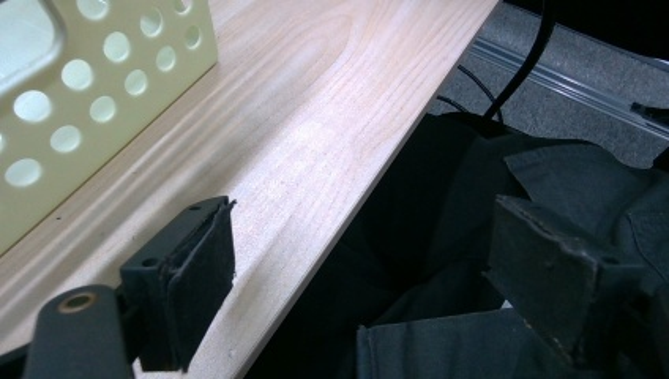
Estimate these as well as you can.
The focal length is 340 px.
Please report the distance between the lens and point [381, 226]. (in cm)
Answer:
The depth is 25.9 centimetres.
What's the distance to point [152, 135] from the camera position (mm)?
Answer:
It's roughly 140 millimetres from the lens.
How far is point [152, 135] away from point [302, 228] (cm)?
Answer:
Around 7.4 centimetres, point to point.
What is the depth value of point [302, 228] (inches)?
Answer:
Estimated at 5.0 inches.
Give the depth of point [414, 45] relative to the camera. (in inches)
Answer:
It's roughly 7.0 inches from the lens.
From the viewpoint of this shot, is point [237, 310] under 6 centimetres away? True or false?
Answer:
false
